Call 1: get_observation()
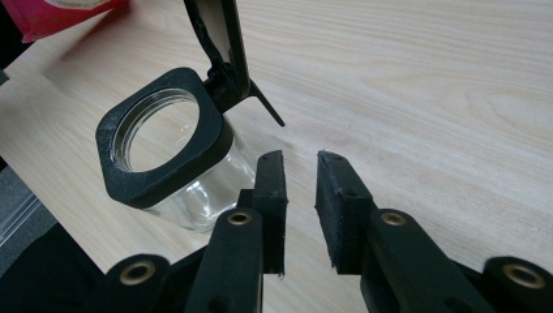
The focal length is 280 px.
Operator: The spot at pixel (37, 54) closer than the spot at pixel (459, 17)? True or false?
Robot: false
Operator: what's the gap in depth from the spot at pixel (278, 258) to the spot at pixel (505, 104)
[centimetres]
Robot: Depth difference is 11.8 cm.
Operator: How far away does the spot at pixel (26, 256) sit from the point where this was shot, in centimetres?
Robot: Somewhere near 36.1 cm.
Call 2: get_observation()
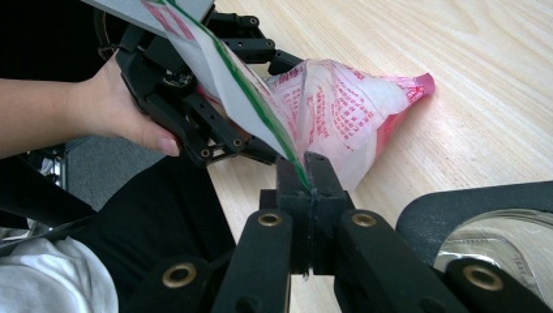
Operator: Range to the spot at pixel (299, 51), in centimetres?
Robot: Around 26.1 cm.
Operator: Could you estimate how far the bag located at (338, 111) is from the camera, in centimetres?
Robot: Roughly 17.8 cm from the viewpoint.
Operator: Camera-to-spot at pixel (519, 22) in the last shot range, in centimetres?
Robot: Depth: 20.7 cm.
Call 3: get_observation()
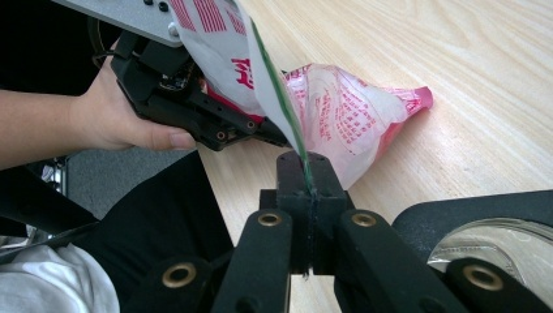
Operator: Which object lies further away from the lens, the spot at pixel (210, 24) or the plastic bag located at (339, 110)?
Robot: The plastic bag located at (339, 110) lies farther out.
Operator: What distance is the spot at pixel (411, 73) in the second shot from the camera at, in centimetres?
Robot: 21.6 cm from the camera.
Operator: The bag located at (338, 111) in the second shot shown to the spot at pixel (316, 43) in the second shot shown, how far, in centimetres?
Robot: Approximately 11.0 cm.
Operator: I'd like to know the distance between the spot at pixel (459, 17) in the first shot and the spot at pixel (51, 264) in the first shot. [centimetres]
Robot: 51.1 cm or so.
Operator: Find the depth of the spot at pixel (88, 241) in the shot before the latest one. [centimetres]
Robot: It's 31.2 cm away.
